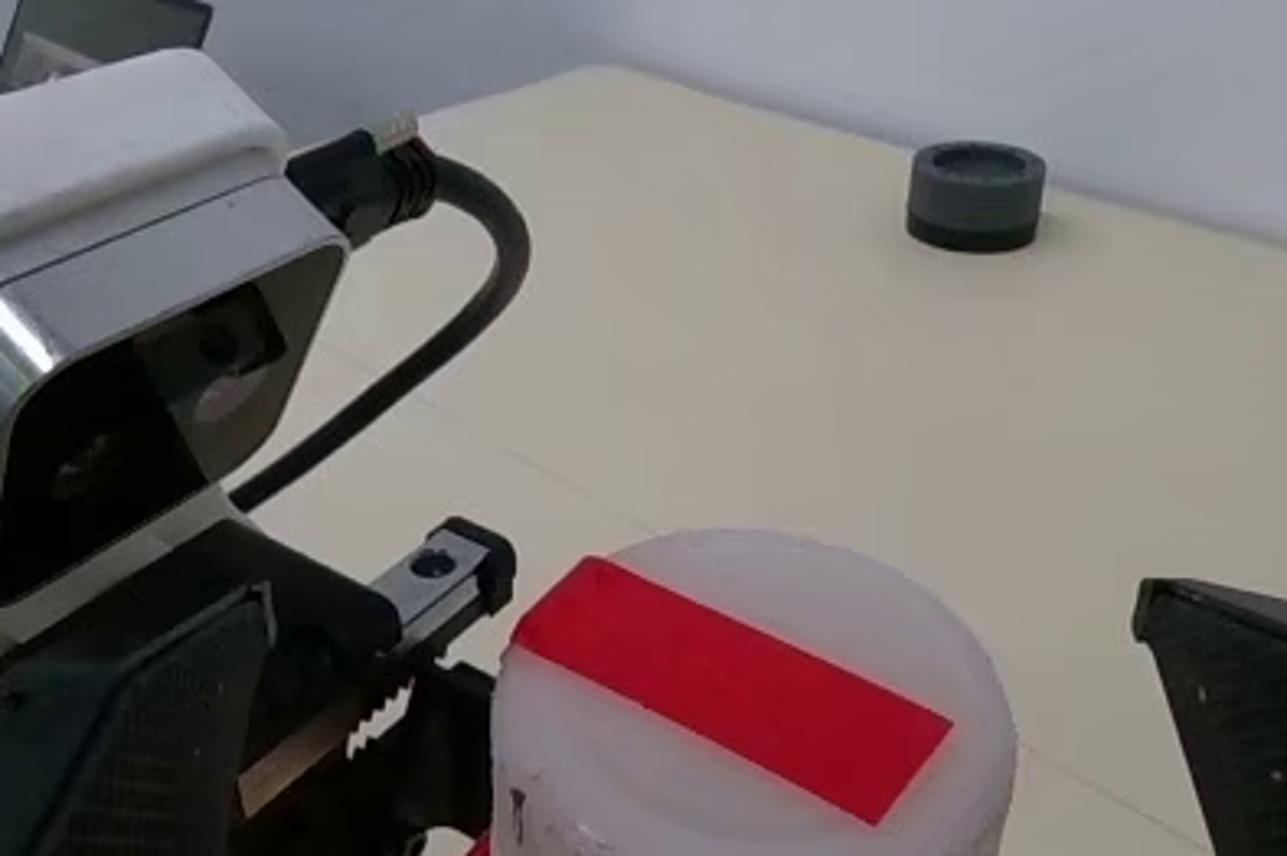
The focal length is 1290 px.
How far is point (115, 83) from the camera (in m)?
0.121
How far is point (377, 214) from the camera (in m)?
0.163
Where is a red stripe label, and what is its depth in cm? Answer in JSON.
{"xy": [798, 713], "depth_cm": 9.3}
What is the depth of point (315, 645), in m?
0.148
